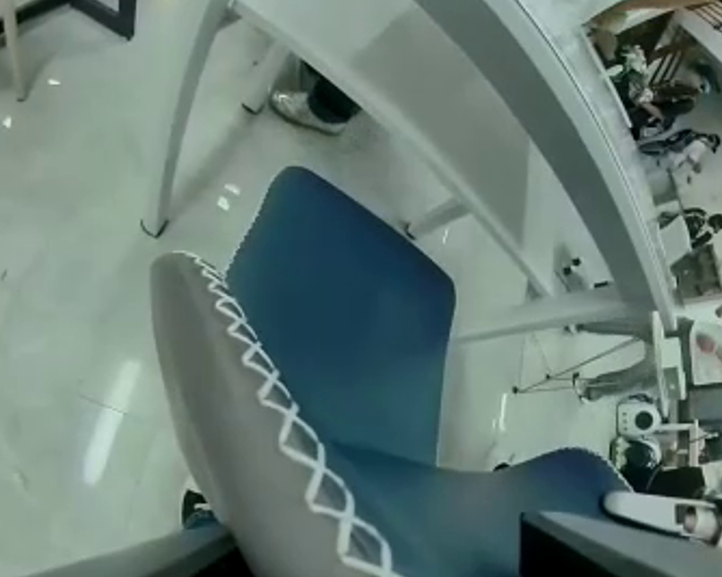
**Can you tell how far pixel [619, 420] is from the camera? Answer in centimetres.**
About 229.4 centimetres.

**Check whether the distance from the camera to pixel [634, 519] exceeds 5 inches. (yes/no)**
Yes.

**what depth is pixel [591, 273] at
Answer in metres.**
About 2.339 metres.

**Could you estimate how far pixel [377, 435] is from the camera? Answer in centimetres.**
About 43.9 centimetres.

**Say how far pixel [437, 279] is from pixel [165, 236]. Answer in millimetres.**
About 638 millimetres.

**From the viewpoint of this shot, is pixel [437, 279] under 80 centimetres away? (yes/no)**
Yes.

